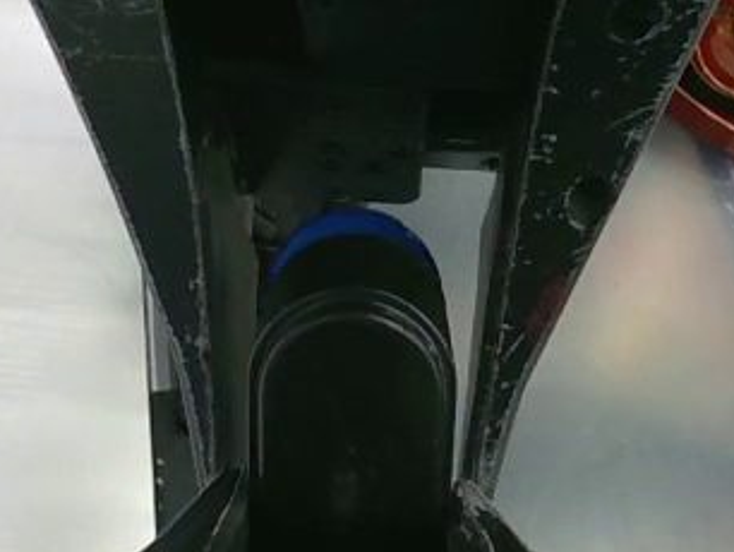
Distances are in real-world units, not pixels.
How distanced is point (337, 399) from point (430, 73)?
0.238ft

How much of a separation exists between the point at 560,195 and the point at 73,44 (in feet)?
0.26

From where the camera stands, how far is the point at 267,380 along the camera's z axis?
117 millimetres

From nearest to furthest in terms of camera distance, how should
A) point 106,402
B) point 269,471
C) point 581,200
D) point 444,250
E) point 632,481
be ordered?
point 269,471 → point 581,200 → point 106,402 → point 632,481 → point 444,250

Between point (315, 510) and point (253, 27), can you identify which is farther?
point (253, 27)

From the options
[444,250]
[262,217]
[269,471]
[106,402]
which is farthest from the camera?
[444,250]

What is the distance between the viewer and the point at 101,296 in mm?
488

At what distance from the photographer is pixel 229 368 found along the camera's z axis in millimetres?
179

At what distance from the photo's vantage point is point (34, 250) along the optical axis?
0.49 m

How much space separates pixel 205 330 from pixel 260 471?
0.06 m

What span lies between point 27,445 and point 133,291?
0.11m

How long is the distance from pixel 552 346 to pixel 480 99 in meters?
0.45

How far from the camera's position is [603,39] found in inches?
5.37

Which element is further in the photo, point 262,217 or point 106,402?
point 106,402

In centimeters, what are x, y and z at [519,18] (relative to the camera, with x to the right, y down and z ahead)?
(2.4, -4.0, 15.4)

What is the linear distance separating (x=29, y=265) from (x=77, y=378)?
70mm

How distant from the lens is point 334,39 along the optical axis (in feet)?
0.53

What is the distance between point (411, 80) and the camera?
0.559ft

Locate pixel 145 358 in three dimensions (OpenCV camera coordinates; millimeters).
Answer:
(-114, 43, 477)

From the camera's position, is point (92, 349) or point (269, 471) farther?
point (92, 349)

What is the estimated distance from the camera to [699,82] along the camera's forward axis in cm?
84.1

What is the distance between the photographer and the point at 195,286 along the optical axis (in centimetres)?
16.8

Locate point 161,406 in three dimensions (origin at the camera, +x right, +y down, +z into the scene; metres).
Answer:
(-0.103, 0.066, 0.464)
